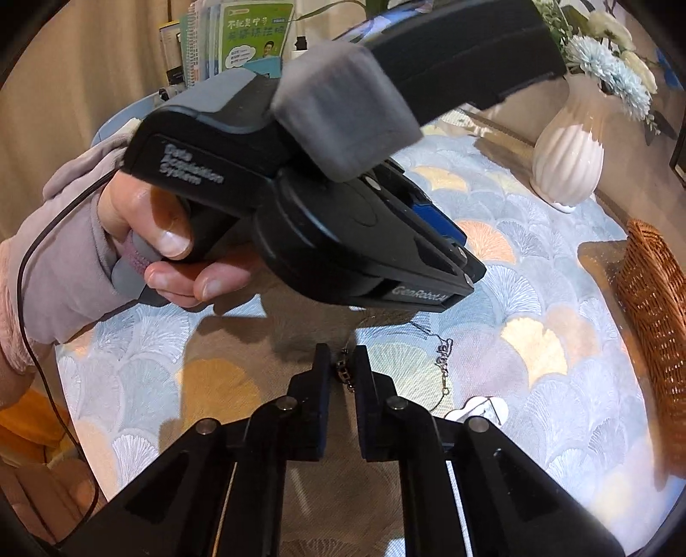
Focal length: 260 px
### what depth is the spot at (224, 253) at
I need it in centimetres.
Approximately 10.0 cm.

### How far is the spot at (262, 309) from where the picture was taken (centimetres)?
I'd estimate 14.6 cm.

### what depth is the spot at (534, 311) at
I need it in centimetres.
About 14.7 cm from the camera.

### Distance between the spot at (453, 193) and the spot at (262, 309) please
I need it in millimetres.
It comes to 200 mm.

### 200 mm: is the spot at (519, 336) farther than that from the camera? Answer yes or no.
no

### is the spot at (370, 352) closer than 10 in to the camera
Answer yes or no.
yes

